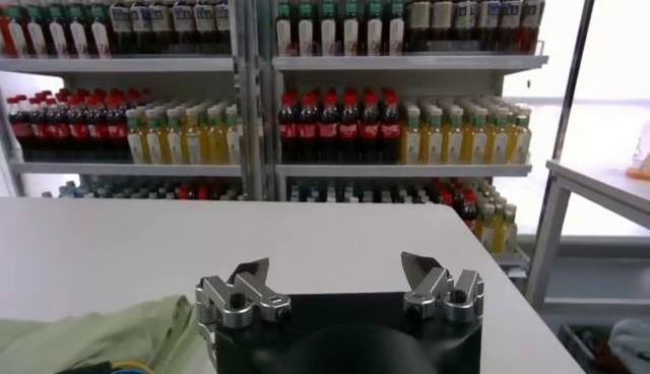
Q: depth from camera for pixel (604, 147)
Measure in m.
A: Its depth is about 1.529 m.
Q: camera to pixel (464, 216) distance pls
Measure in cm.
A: That's 120.4 cm.
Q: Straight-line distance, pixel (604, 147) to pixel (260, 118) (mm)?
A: The distance is about 1554 mm.
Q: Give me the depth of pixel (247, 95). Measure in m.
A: Its depth is about 1.025 m.
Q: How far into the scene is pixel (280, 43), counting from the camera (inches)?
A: Estimated at 43.0 in.
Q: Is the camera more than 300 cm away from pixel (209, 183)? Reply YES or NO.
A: NO
